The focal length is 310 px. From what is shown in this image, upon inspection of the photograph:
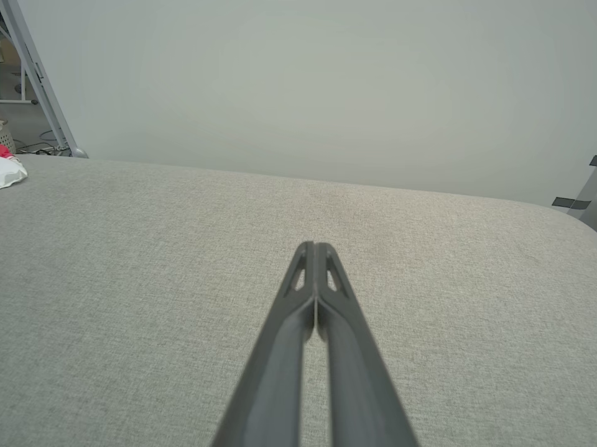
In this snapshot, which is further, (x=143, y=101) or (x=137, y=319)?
(x=143, y=101)

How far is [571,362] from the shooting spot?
23.0 centimetres

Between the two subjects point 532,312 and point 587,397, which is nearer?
point 587,397

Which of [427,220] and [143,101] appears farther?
[143,101]

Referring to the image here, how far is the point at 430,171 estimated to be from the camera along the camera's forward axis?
60.7 centimetres

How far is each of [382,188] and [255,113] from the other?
324 mm

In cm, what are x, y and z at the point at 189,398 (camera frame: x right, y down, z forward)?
(-7.3, 11.8, 20.4)

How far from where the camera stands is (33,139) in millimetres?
1463

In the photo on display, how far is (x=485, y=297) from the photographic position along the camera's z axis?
27.8cm

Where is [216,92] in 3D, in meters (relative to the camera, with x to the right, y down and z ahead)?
(-0.166, -0.268, 0.619)

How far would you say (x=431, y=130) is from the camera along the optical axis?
56.0 centimetres

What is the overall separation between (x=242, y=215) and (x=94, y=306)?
6.80 inches

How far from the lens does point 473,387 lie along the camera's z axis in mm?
214

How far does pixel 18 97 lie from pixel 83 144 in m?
1.825

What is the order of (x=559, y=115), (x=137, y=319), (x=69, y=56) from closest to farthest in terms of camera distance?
(x=137, y=319) < (x=559, y=115) < (x=69, y=56)

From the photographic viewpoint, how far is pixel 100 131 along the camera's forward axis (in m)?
0.758

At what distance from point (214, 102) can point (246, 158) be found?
0.134 m

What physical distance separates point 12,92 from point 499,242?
9.377ft

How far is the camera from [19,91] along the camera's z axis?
1.974 meters

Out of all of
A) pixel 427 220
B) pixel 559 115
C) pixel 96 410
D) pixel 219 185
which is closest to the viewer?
pixel 96 410

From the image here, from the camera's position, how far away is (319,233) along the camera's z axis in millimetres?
344

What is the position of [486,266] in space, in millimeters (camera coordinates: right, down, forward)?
(198, 46, 313)

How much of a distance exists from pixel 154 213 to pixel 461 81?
0.519 meters
